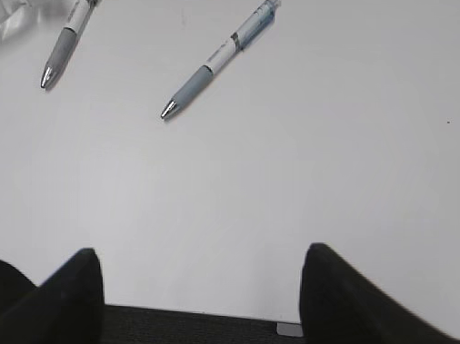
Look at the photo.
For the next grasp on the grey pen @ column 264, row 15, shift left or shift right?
right
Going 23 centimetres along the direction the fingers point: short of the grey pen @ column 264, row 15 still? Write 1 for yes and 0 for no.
1
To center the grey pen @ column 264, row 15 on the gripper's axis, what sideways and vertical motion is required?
right by 5.5 centimetres, up by 5.0 centimetres
